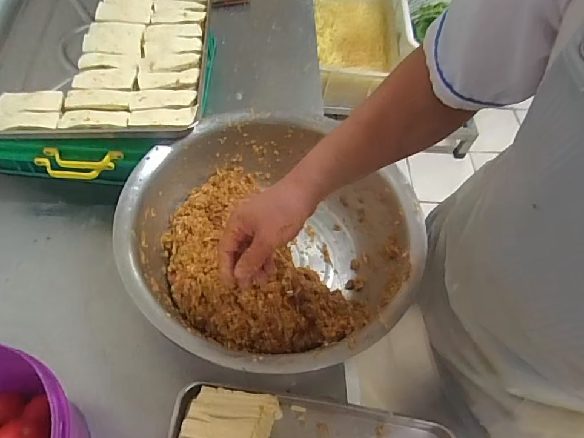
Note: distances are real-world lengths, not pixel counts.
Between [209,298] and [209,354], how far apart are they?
129mm

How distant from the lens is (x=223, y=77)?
1025 mm

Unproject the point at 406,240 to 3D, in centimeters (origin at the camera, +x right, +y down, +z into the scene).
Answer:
(17.7, 3.3, 66.9)

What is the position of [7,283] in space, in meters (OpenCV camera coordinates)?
(-0.488, 0.111, 0.700)

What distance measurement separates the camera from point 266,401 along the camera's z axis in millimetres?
606

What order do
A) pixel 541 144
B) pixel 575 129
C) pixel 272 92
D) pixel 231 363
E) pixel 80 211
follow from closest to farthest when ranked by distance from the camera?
pixel 575 129, pixel 541 144, pixel 231 363, pixel 80 211, pixel 272 92

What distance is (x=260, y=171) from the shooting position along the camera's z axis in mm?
841

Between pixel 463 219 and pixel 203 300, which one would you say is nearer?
pixel 463 219

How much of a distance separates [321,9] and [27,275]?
172.1 cm

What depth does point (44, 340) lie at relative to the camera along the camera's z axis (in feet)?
2.11

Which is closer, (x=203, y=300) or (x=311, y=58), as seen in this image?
(x=203, y=300)

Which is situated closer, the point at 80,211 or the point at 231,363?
the point at 231,363

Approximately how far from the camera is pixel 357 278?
0.76 meters

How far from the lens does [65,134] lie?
2.285ft

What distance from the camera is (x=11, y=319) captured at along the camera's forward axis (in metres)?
0.65

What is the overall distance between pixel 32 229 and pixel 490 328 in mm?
759

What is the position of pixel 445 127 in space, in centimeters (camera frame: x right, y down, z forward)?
(17.8, -10.6, 51.1)

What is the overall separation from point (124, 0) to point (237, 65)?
0.28 meters

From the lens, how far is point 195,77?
2.590 ft

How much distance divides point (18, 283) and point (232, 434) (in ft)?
1.47

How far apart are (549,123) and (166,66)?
689mm

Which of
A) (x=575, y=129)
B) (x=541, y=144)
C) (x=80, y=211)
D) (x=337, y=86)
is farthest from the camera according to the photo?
(x=337, y=86)

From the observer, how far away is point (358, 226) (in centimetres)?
79.7
